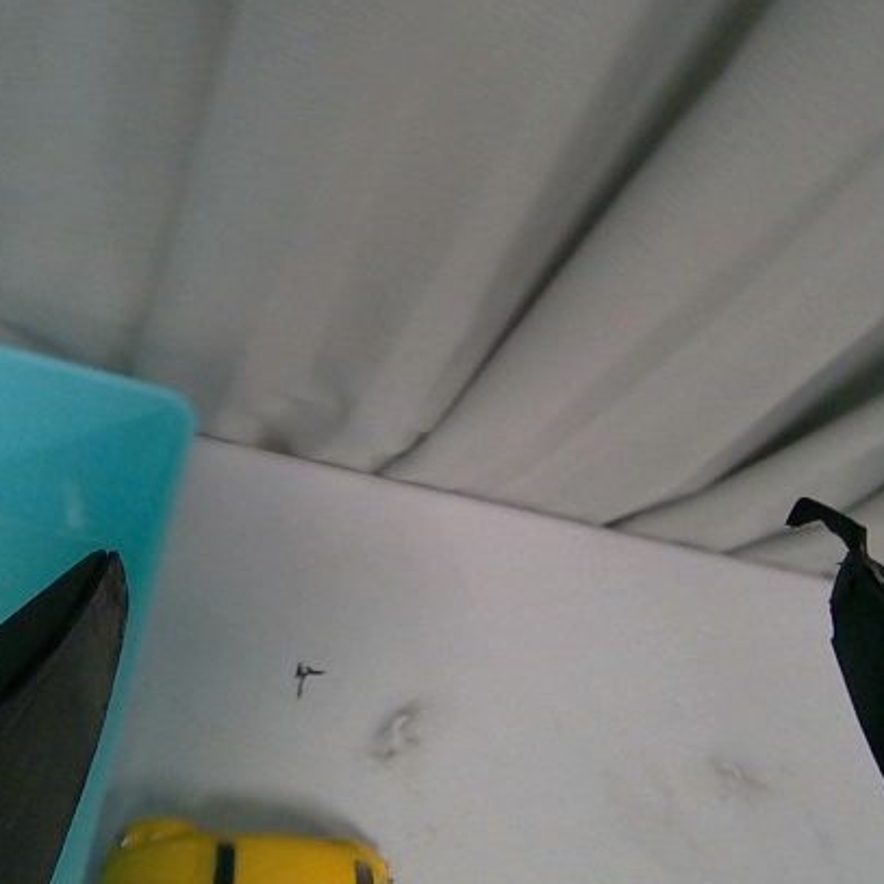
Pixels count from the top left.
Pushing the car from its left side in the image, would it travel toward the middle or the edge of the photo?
The middle.
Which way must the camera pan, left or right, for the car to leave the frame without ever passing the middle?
Right.
